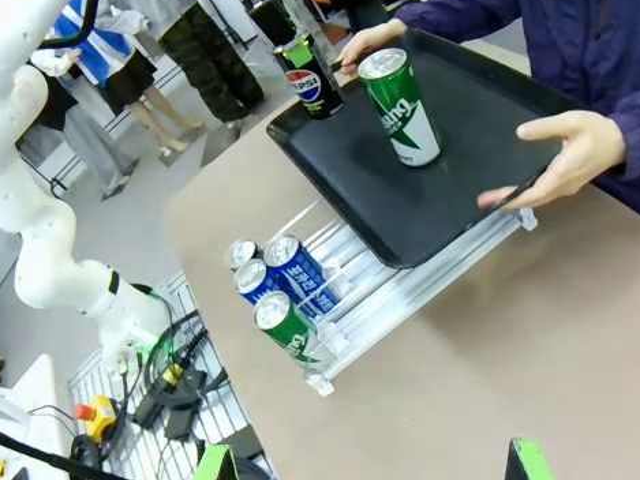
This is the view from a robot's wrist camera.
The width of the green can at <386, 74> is two inches.
